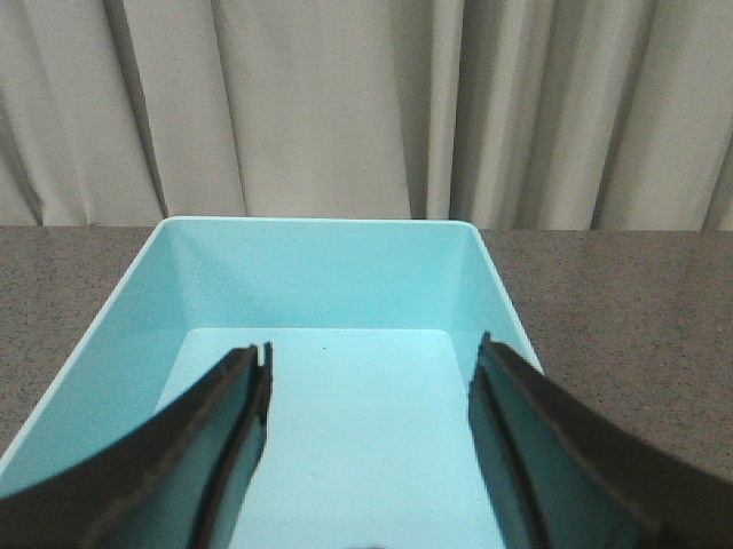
Hey, which is nearer the camera, the spot at pixel (x=128, y=340) or the spot at pixel (x=385, y=240)?
Answer:
spot at pixel (x=128, y=340)
Which sits closer to the camera, the spot at pixel (x=61, y=223) or the spot at pixel (x=523, y=522), in this frame?
Answer:
spot at pixel (x=523, y=522)
hey which is further back, the spot at pixel (x=163, y=348) or the spot at pixel (x=294, y=156)
Answer:
spot at pixel (x=294, y=156)
What's the depth to the spot at pixel (x=274, y=169) (millimeters)?
Answer:
631
how far is the spot at pixel (x=163, y=348) from the spot at pixel (x=385, y=240) in real life
Give it in millimeters.
Answer:
183
In the actual world, the spot at pixel (x=128, y=340) is how far from the spot at pixel (x=274, y=169) (millimeters)?
Answer:
320
